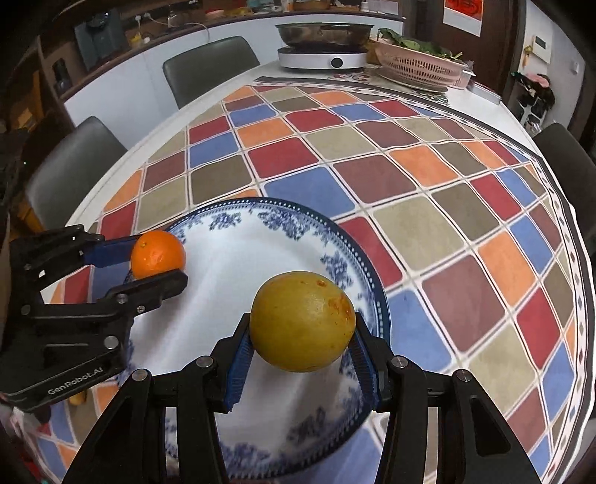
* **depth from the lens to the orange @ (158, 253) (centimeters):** 12
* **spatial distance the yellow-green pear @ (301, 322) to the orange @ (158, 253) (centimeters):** 10
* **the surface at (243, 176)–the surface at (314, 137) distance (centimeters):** 11
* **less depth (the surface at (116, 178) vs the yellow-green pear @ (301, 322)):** yellow-green pear @ (301, 322)
